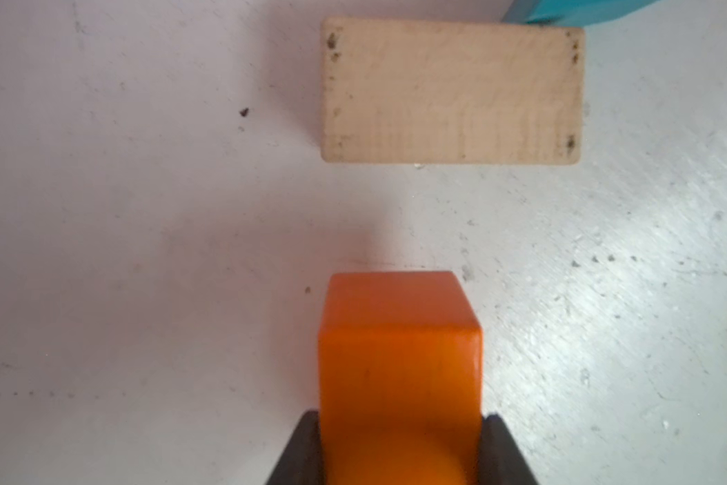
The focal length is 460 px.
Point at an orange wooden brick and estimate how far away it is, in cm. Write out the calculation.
Pixel: (399, 332)
Edges: (321, 435), (479, 435)
Span in the image = 479 - 321 = 158 px
Actual span ~ 2.9 cm
Depth = focal length * actual span / span in the image = 460 * 2.9 / 158 = 8.4 cm
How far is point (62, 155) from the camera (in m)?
0.120
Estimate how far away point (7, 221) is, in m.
0.121
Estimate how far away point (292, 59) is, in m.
0.122
